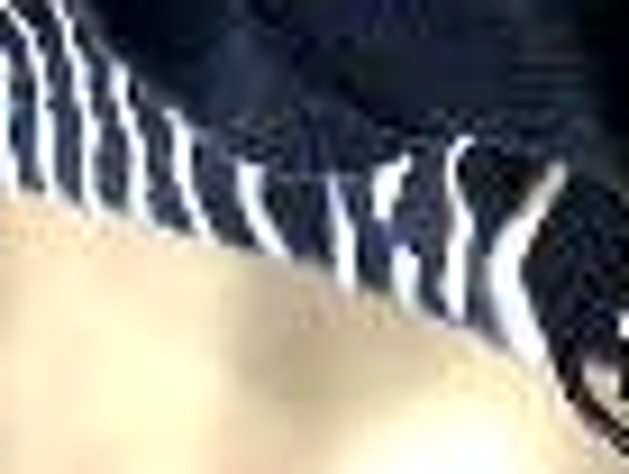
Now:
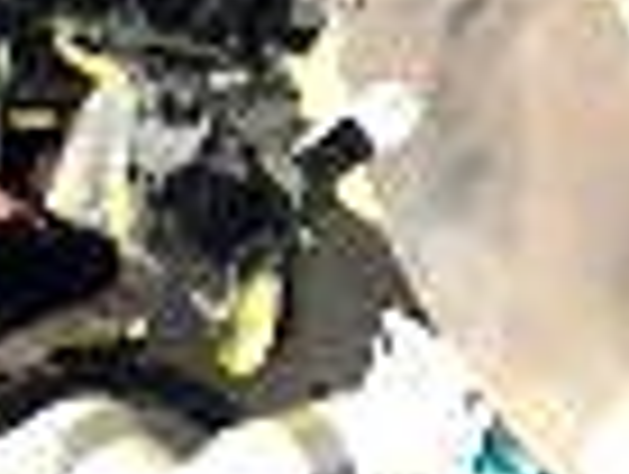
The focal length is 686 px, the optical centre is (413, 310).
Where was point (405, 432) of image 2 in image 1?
out of view
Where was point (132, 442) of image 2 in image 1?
out of view
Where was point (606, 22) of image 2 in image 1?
out of view
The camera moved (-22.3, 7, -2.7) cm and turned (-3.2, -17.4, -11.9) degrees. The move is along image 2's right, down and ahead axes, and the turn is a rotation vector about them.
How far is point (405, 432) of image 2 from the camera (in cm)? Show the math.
In image 1: out of view, so can't triangulate
Depth by eye ≈ 56.0 cm
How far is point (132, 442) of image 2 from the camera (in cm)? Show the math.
In image 1: out of view, so can't triangulate
Depth by eye ≈ 44.0 cm
